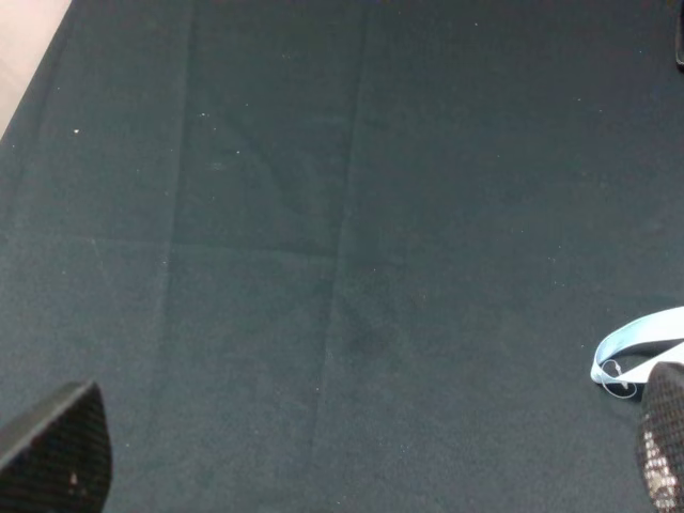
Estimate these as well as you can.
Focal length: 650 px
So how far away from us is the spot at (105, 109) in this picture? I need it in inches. 18
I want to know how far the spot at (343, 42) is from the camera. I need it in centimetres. 50
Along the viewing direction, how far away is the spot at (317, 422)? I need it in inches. 14
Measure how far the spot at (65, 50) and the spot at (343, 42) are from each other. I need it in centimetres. 20
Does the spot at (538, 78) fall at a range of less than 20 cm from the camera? no
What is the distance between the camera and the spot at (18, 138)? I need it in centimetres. 44
